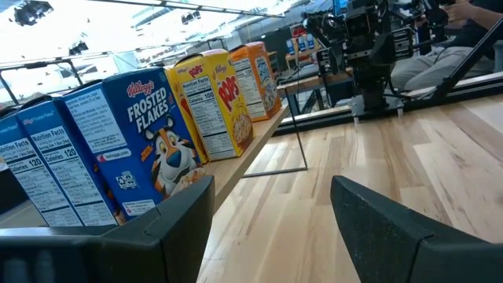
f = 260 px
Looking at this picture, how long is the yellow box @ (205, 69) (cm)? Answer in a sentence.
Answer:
Measured along its longest side, the yellow box @ (205, 69) is about 12.0 centimeters.
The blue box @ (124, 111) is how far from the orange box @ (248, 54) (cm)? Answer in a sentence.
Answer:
The direct distance between the orange box @ (248, 54) and the blue box @ (124, 111) works out to 26.4 centimeters.
